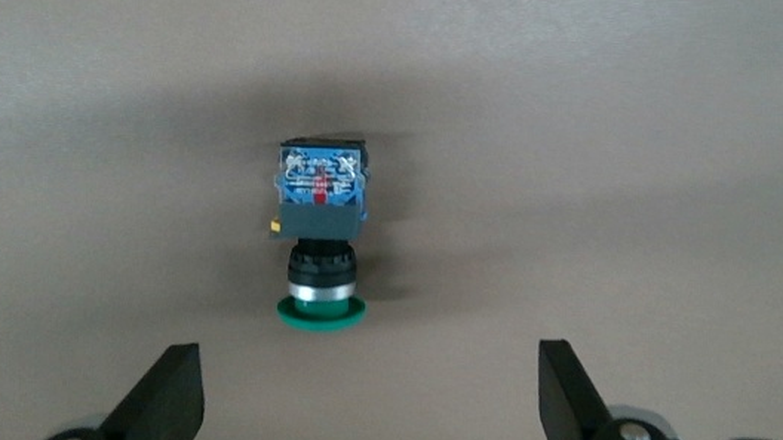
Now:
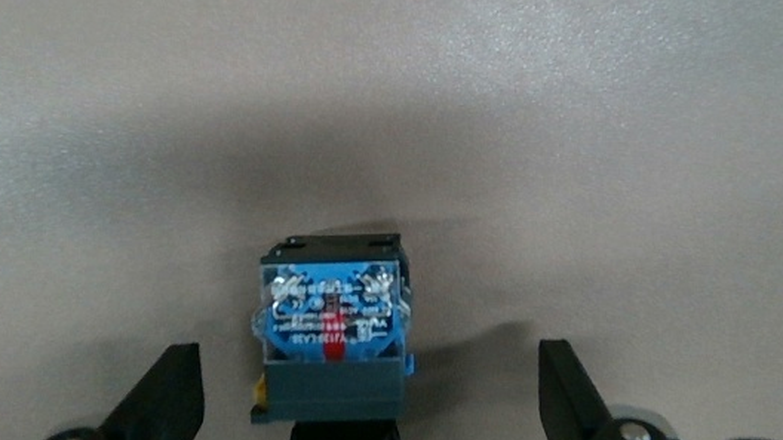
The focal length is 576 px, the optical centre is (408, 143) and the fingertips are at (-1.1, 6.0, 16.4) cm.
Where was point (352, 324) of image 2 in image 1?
[331, 184]
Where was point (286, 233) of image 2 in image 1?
[296, 134]
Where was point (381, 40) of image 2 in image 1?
[377, 22]
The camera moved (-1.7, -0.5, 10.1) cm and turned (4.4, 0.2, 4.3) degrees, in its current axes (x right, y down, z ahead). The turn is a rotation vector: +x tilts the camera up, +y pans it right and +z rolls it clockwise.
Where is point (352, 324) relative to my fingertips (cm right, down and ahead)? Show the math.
In image 1: (331, 184)
Lens distortion: small
With the camera's turn undone = (331, 184) rotated by (-4.4, -0.2, -4.3) degrees = (333, 235)
Shift in y = 235 − 324 = -89 px
Pixels from centre = 235 − 143 = 92 px
Depth = (focal length × move down − pixels from centre × move ahead) / shift = (576 × (-0.5) − 92 × 10.1) / (-89) = (-288 − 929.2) / (-89) = -1217.2 / (-89) = 13.7 cm
Right of the camera = (x − centre x) × depth / focal length = (352 − 408) × 13.7 / 576 = -1.3 cm
Down from the camera = (y − centre y) × depth / focal length = (324 − 143) × 13.7 / 576 = 4.3 cm
From the fingertips = (right, down, depth) − fingertips = (-1.3, 4.3, 13.7) − (-1.1, 6.0, 16.4) = (-0.2, -1.7, -2.7) cm
Would closing now pinch that exact spot? no
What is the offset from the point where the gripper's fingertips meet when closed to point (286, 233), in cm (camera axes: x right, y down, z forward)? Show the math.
In image 1: (296, 134)
Lens distortion: small
With the camera's turn undone = (296, 134) rotated by (-4.4, -0.2, -4.3) degrees = (295, 187)
Shift in y = 187 − 233 = -46 px
Pixels from centre = 187 − 143 = 44 px
Depth = (focal length × move down − pixels from centre × move ahead) / shift = (576 × (-0.5) − 44 × 10.1) / (-46) = (-288 − 444.4) / (-46) = -732.4 / (-46) = 15.9 cm
Right of the camera = (x − centre x) × depth / focal length = (286 − 408) × 15.9 / 576 = -3.4 cm
Down from the camera = (y − centre y) × depth / focal length = (233 − 143) × 15.9 / 576 = 2.5 cm
From the fingertips = (right, down, depth) − fingertips = (-3.4, 2.5, 15.9) − (-1.1, 6.0, 16.4) = (-2.3, -3.5, -0.5) cm
Would closing now pinch that exact spot? no
